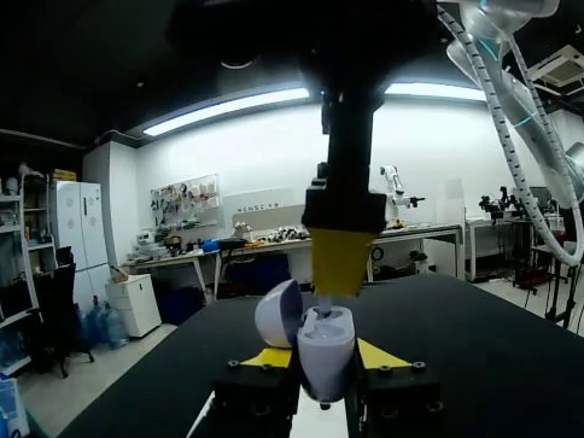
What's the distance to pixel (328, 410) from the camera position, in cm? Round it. About 20 cm.
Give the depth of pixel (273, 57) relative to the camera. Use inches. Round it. About 111 in from the camera.
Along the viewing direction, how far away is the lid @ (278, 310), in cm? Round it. Close to 10 cm.
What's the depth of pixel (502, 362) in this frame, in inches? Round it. 8 in or so.
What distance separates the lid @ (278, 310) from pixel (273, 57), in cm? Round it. About 345 cm, straight-line.
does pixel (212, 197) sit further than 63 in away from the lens Yes.
